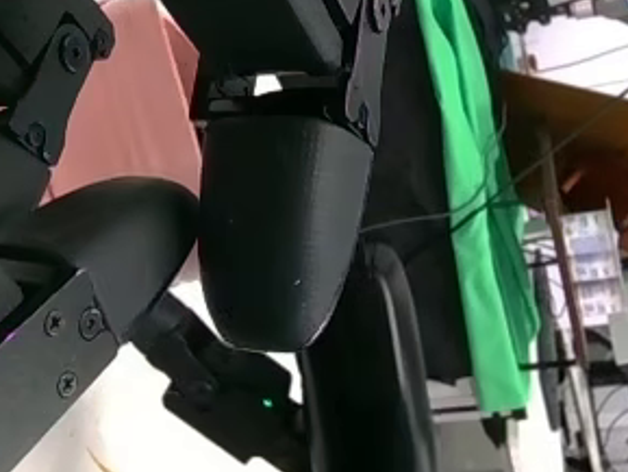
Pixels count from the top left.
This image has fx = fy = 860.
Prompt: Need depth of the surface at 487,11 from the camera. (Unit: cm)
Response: 135.6

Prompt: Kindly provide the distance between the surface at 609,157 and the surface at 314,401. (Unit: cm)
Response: 108.7

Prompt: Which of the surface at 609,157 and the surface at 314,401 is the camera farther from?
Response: surface at 609,157

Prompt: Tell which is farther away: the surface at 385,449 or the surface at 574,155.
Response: surface at 574,155

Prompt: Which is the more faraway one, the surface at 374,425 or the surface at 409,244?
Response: surface at 409,244

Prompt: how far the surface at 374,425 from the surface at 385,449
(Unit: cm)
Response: 0.7

